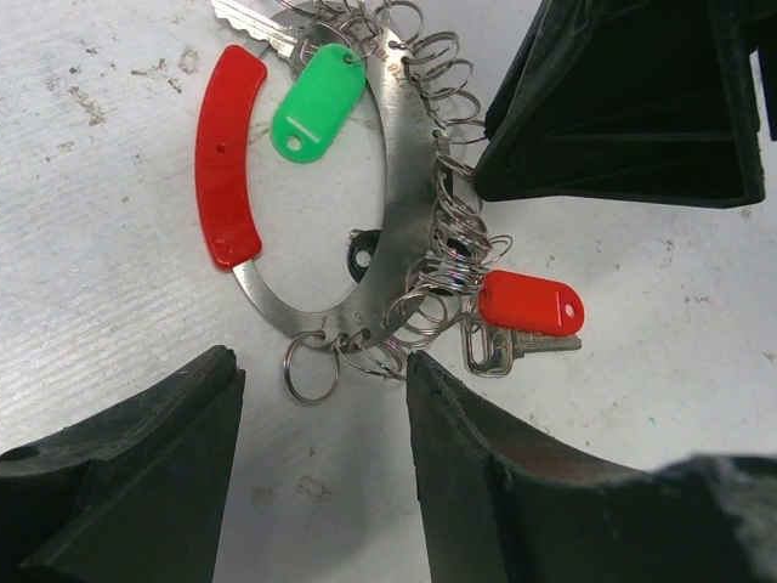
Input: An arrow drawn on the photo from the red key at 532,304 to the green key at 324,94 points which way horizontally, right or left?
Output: Left
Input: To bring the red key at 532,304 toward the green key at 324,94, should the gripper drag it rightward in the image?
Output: No
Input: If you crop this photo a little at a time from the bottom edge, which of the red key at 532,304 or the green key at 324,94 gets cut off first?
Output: The red key
